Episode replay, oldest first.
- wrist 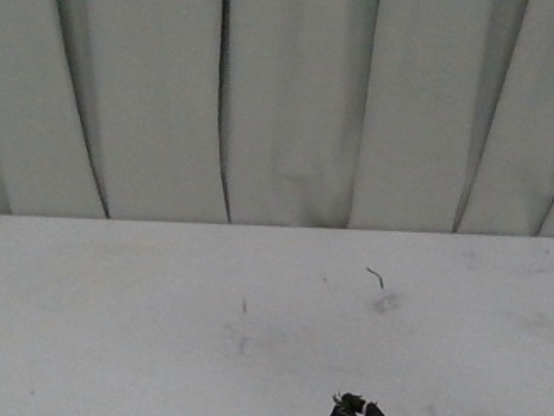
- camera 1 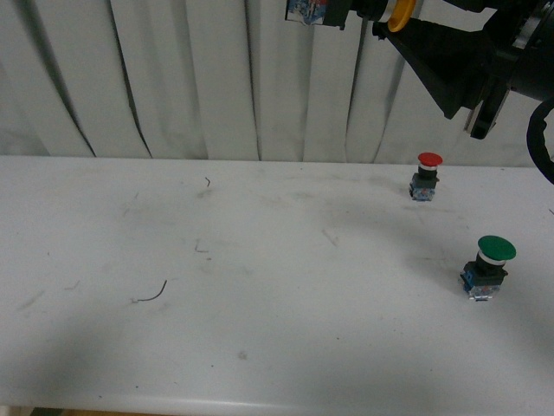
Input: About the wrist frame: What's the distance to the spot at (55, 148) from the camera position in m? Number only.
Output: 0.638
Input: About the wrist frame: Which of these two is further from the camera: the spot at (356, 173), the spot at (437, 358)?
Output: spot at (356, 173)
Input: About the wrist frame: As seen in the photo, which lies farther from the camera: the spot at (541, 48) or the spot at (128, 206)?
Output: spot at (128, 206)
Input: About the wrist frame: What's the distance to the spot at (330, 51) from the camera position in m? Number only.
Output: 0.580
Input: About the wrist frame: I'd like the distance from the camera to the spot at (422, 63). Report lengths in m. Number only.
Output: 0.574
